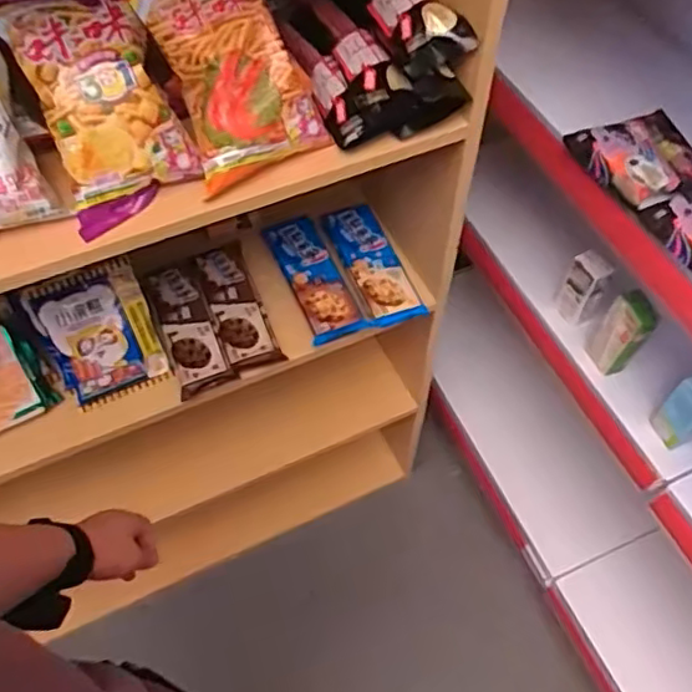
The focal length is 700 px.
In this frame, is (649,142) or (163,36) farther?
(649,142)

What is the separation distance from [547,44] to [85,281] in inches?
35.26

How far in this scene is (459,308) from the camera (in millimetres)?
1615

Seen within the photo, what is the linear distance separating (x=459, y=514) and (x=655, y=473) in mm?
645

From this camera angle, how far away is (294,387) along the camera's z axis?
1.13 m

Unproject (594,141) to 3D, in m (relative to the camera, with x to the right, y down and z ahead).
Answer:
(0.293, -0.241, 0.823)

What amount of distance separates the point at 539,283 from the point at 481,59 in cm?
47.8

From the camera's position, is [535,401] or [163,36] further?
[535,401]

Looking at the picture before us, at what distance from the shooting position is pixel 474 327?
1.60 metres

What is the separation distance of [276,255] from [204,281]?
0.355 feet

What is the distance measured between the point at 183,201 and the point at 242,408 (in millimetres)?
508

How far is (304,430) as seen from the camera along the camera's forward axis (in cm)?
116.5

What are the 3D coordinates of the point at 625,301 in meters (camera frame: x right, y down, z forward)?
(0.383, -0.060, 0.959)

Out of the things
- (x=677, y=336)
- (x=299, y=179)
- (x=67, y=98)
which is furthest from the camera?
(x=677, y=336)

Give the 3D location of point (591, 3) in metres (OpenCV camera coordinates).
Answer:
(0.412, -0.574, 1.166)

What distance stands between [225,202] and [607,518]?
3.468ft

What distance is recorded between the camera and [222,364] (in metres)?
0.91

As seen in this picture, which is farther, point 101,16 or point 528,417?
point 528,417

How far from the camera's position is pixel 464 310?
1611mm

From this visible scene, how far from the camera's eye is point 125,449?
1068 mm

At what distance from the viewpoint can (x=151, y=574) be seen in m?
1.34

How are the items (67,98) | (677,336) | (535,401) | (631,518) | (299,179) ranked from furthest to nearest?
(535,401), (631,518), (677,336), (299,179), (67,98)

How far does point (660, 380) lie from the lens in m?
1.01
